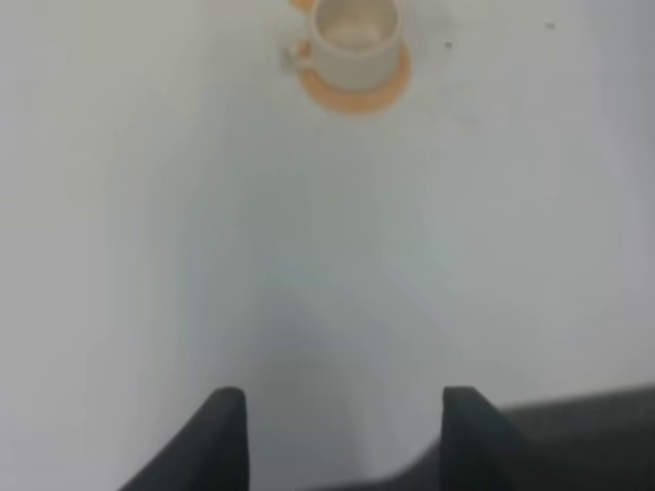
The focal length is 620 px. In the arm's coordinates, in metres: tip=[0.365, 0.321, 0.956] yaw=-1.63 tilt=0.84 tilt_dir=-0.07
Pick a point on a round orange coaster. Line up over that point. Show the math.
Round orange coaster: pixel (353, 102)
Spot straight below the gripper: (337, 471)
Offset right in the image ≈ 0.010 m
Offset up in the image ≈ 0.179 m
Image right, in the arm's axes = (cos(yaw), sin(yaw)) = (cos(-1.63), sin(-1.63)) = (-0.059, -0.998)
Image up, in the arm's axes = (-sin(yaw), cos(yaw)) = (0.998, -0.059)
Move = offset right × image right + offset up × image up = 0.010 × (-0.059, -0.998) + 0.179 × (0.998, -0.059) = (0.178, -0.021) m
New position = tip + move = (0.365, 0.321) + (0.178, -0.021) = (0.543, 0.300) m
Length of the move = √(0.178² + (-0.021)²) = 0.179 m
Lined up already (within 0.02 m)? 0.179 ≥ 0.02, so no
